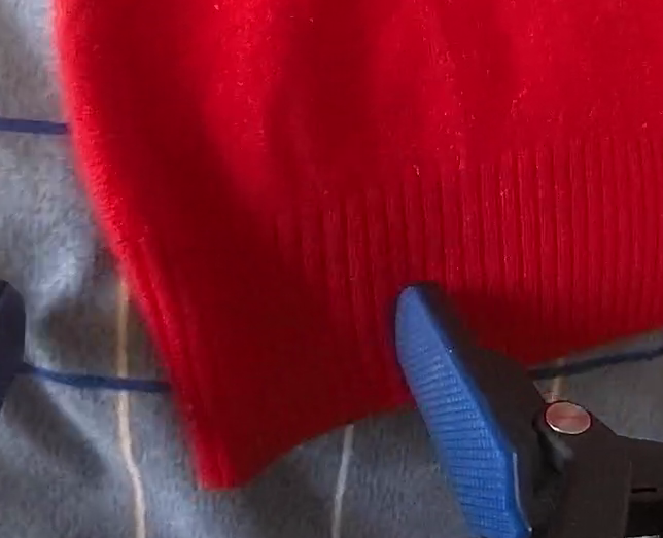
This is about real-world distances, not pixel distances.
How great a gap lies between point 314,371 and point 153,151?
51 millimetres

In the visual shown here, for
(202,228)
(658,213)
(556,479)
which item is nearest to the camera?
(556,479)

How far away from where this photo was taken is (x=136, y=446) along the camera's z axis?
0.413 feet

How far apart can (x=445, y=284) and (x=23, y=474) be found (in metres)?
0.098

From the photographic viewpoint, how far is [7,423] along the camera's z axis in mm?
121

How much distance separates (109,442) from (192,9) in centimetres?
9.1

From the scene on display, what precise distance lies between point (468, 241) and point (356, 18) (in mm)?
50

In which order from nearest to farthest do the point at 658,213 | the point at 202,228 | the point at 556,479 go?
the point at 556,479 → the point at 202,228 → the point at 658,213

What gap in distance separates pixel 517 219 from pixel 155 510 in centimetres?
9.9

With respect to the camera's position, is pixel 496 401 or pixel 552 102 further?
pixel 552 102

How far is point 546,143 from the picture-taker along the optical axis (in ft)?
0.421

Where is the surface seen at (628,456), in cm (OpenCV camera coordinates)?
(4.3, 2.9, 8.2)

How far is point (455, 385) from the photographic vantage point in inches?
3.82

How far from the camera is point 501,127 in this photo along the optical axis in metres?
0.126

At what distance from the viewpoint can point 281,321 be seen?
117mm

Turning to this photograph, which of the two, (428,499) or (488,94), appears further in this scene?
(428,499)

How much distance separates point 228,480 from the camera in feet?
0.383

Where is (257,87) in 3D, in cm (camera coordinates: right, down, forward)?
(-1.3, -3.3, 11.4)

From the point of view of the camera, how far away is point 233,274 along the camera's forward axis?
0.113 metres

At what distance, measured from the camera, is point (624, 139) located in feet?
0.436

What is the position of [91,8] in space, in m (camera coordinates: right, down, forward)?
(-0.046, -0.050, 0.109)

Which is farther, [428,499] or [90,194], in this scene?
[428,499]

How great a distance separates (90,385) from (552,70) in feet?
0.386
